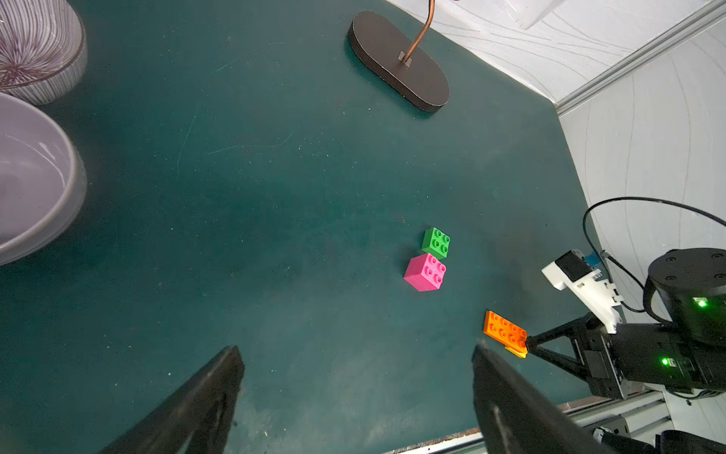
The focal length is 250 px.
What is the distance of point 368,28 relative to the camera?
440mm

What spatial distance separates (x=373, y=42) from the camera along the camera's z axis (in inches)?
17.10

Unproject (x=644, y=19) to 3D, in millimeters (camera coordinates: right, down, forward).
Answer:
(639, -419, 568)

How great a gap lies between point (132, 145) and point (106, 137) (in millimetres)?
20

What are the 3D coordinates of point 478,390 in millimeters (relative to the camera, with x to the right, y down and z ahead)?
(43, 58, 92)

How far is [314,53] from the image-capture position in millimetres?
389

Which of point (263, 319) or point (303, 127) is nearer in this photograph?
point (263, 319)

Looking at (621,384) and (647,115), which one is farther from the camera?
(647,115)

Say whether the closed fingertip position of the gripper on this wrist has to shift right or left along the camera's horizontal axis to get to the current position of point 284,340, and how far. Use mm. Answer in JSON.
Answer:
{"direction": "left", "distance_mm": 75}

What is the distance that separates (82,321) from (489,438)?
28.2cm

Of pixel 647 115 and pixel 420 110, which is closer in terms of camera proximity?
pixel 420 110

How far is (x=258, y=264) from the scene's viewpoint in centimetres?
26.4

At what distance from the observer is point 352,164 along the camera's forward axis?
0.357m

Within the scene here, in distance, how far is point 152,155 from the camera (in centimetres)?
25.2

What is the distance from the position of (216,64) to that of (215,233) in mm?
201

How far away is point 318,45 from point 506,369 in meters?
0.451

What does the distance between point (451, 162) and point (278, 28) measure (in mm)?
339

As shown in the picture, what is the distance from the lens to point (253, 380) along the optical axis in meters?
0.233

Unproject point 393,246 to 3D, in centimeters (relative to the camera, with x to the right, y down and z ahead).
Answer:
(4.5, 3.4, 34.4)

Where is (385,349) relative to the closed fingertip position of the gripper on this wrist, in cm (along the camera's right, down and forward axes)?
(3.0, 9.2, 20.1)

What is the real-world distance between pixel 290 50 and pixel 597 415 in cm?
72.9

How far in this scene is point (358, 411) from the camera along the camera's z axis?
0.264 metres

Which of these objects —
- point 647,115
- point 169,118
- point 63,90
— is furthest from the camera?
point 647,115

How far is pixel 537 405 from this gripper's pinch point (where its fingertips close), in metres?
0.055

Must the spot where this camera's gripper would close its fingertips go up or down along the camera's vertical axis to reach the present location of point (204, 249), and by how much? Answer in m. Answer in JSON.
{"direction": "up", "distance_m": 0.023}

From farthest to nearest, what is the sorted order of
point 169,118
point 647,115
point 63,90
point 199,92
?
point 647,115, point 199,92, point 169,118, point 63,90

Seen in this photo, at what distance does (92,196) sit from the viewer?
222 millimetres
